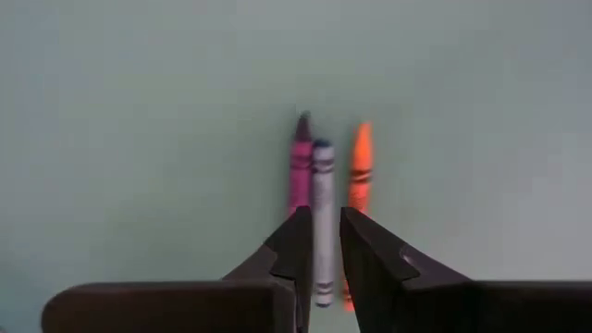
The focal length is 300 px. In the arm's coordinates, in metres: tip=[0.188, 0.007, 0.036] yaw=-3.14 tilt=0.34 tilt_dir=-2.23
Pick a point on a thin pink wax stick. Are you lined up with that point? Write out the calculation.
Thin pink wax stick: at (301, 166)
Going straight down, the gripper lands at: (298, 198)
Error right in the picture ≈ 0.001 m
Error up in the picture ≈ 0.016 m
Picture right, in the arm's axes = (cos(yaw), sin(yaw)) = (cos(-3.14), sin(-3.14)) = (-1.000, -0.002)
Picture up, in the arm's axes = (-sin(yaw), cos(yaw)) = (0.002, -1.000)
Move = error right × picture right + error up × picture up = 0.001 × (-1.000, -0.002) + 0.016 × (0.002, -1.000) = (-0.001, -0.016) m
New position = tip + move = (0.188, 0.007) + (-0.001, -0.016) = (0.187, -0.009) m
Length of the move = √((-0.001)² + (-0.016)²) = 0.016 m
Lined up (within 0.02 m)? 0.016 < 0.02, so yes
